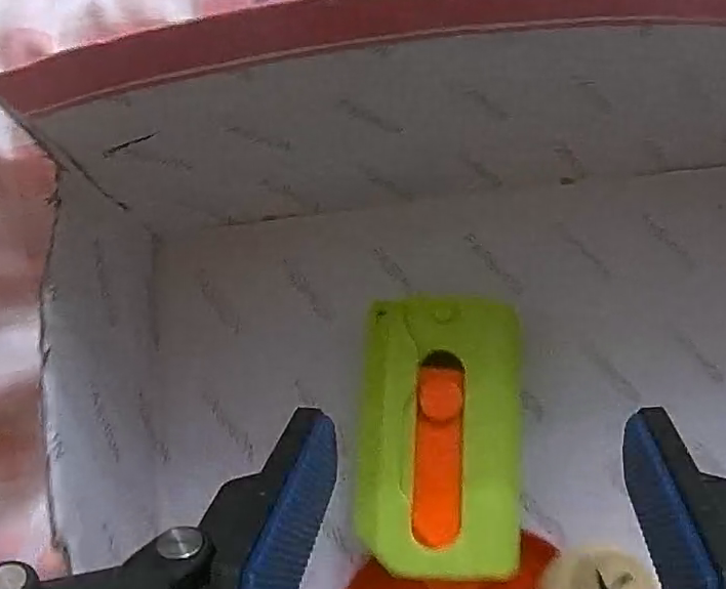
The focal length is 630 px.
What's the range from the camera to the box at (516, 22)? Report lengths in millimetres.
Roughly 107 millimetres

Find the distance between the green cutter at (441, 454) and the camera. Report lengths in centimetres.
Roughly 14.5 centimetres

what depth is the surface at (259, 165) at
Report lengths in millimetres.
Roughly 156 millimetres

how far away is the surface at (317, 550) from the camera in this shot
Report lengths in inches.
Roughly 6.4 inches

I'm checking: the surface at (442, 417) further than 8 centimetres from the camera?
Yes

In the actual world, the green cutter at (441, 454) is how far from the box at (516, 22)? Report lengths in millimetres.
Roughly 97 millimetres

